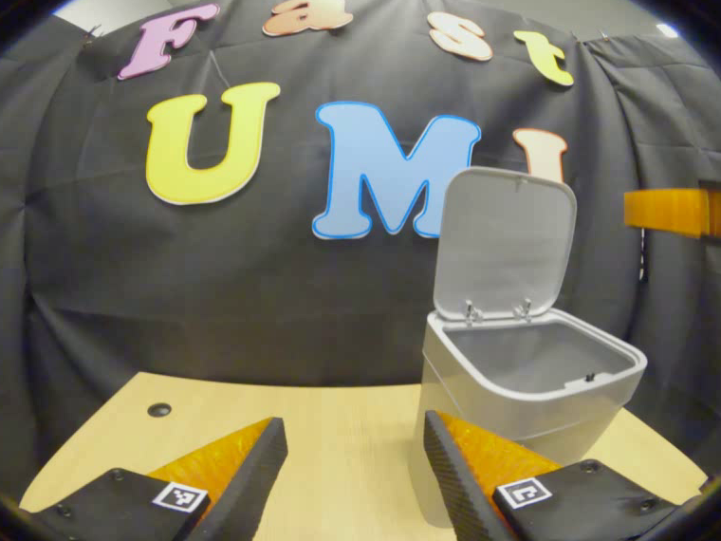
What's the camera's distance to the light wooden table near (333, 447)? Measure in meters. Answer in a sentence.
The camera sees the light wooden table near (333, 447) at a depth of 0.478 meters.

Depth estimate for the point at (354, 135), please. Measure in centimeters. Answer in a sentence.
From where the picture was taken, the point at (354, 135) is about 57.7 centimeters away.

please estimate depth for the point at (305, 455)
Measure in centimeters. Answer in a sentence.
The point at (305, 455) is at a depth of 44.9 centimeters.

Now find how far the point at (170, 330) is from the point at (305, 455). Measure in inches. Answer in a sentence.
The distance from the point at (305, 455) to the point at (170, 330) is 17.7 inches.

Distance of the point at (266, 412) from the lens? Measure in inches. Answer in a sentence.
The camera sees the point at (266, 412) at a depth of 22.5 inches.

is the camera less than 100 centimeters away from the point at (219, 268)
Yes.

